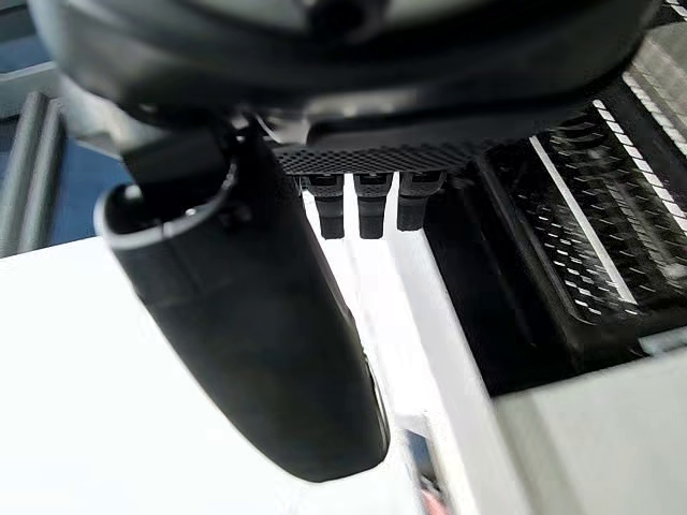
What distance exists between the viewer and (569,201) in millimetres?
395

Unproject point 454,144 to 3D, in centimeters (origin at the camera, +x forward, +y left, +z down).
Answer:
(6.6, -2.2, -2.4)

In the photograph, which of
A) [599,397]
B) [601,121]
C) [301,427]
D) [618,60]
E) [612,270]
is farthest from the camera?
[601,121]

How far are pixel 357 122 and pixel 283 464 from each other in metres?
0.080

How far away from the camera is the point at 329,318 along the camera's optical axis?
0.067 m

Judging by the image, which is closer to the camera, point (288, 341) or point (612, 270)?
point (288, 341)

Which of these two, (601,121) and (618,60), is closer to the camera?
(618,60)

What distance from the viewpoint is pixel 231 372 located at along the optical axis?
0.064 meters

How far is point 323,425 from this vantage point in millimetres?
76

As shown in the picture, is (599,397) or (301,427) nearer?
(301,427)

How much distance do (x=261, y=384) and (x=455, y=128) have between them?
0.200ft

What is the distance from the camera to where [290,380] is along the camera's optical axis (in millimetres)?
67

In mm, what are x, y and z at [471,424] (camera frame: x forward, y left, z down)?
(249, -95, 124)

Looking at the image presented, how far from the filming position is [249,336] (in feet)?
0.199

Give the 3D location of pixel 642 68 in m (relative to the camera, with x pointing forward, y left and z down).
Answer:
(0.442, -0.412, -0.274)

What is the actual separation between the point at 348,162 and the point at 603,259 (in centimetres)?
39.8

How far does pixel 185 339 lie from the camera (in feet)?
0.197

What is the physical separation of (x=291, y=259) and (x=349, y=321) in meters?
0.026

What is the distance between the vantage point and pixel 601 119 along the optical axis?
16.69 inches

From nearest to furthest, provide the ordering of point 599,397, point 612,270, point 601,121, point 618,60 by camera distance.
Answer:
1. point 618,60
2. point 599,397
3. point 612,270
4. point 601,121

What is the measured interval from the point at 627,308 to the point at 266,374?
15.54 inches

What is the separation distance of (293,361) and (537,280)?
34.5 cm

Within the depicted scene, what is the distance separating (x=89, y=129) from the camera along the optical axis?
0.162ft
